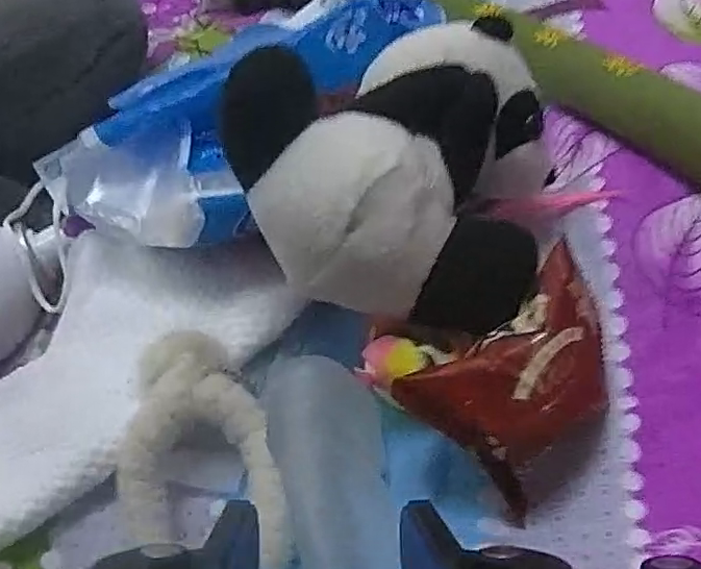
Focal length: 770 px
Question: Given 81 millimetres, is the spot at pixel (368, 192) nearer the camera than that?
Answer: no

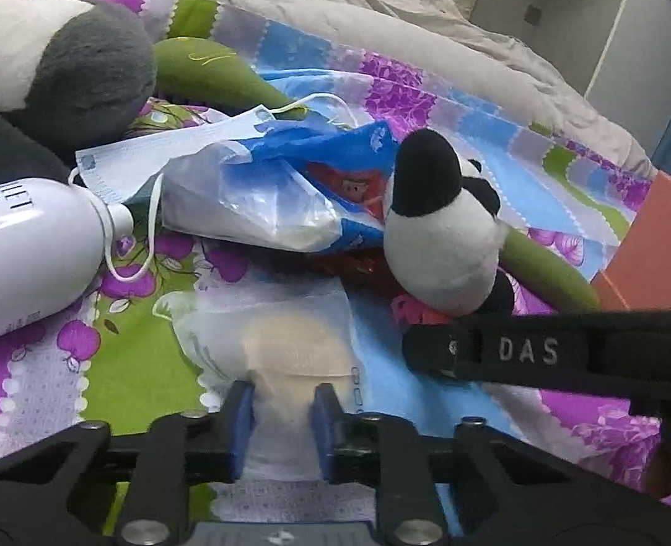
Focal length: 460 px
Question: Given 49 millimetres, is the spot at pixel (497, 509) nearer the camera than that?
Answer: no

